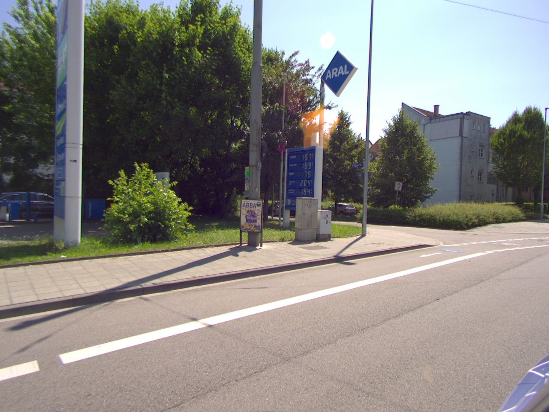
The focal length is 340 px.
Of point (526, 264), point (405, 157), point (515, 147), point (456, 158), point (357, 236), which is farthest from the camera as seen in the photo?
point (456, 158)

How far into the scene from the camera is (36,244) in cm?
862

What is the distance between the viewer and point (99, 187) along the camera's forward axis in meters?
25.1

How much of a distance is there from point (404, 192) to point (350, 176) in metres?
8.55

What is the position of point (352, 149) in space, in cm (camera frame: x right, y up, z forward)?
(815, 561, 3562)

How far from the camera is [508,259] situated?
9.56 m

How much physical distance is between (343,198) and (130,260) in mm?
33193

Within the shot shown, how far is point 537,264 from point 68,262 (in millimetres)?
10919

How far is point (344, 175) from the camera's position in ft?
111

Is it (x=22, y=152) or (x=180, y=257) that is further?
(x=22, y=152)

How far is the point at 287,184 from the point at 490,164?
36478 millimetres

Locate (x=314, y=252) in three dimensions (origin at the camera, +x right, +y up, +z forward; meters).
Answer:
(1.09, -1.20, 9.26)

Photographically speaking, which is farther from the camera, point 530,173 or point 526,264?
point 530,173

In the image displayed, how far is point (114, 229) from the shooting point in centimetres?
869

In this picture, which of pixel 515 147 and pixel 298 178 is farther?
pixel 515 147

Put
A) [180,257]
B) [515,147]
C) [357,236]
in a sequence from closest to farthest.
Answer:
[180,257], [357,236], [515,147]

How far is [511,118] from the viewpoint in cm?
3454

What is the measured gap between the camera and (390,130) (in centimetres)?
2784

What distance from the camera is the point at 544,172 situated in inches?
1312

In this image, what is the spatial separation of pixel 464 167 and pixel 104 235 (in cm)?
3859

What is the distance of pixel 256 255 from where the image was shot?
8.36 meters

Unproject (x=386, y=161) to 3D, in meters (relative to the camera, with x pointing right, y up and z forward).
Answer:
(8.63, 3.29, 26.55)

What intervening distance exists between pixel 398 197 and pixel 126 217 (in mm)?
25853
